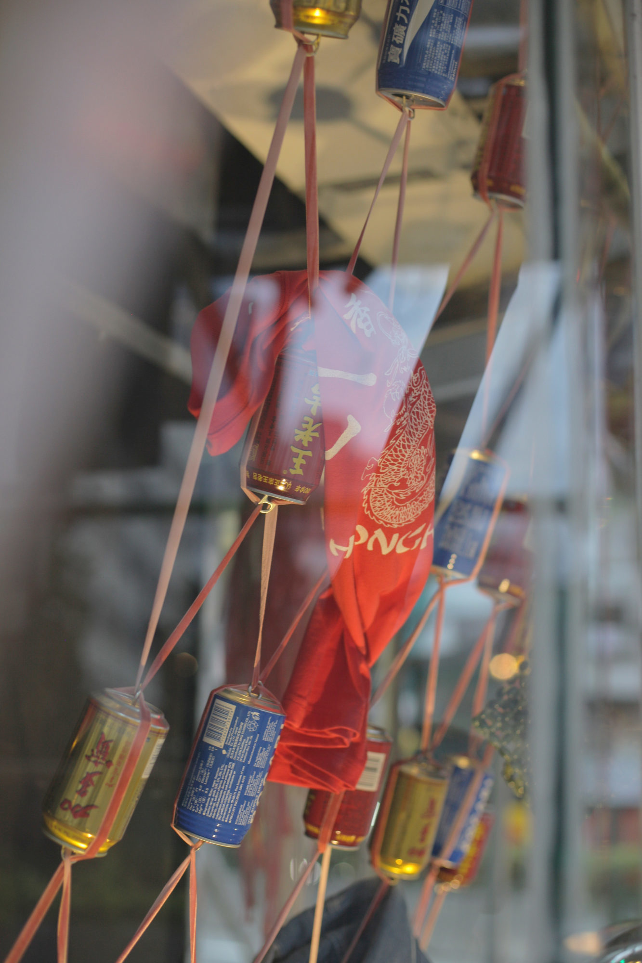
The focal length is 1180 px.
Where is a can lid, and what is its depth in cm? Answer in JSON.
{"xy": [129, 708], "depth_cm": 86.5}
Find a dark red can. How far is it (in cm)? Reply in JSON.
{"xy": [287, 432], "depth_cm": 89.3}
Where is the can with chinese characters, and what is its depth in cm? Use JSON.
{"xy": [100, 769], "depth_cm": 85.0}
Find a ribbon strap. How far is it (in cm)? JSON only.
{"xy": [223, 354], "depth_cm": 89.7}
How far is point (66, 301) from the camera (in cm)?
100.1
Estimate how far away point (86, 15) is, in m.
0.980
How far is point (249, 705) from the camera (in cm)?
89.6
